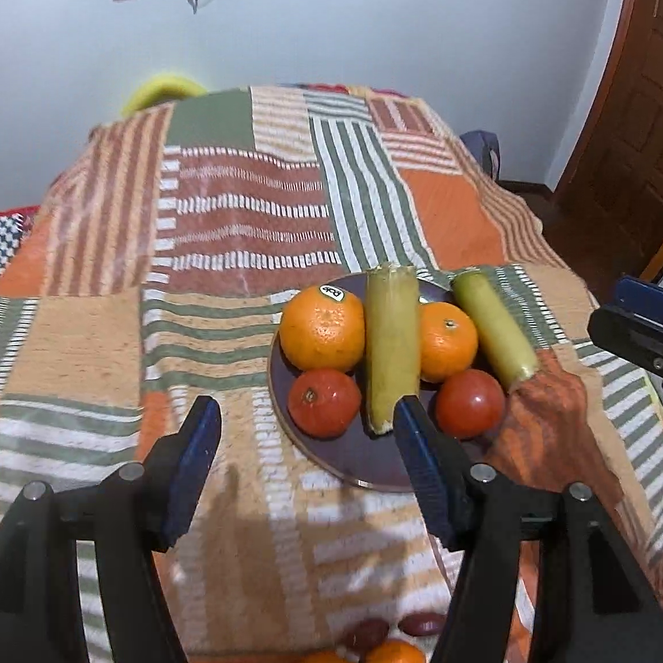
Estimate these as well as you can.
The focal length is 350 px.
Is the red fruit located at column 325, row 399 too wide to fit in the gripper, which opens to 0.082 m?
no

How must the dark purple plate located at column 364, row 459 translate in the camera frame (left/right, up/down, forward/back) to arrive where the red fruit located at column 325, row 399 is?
left: 0.027 m; up: 0.045 m; back: 0.007 m

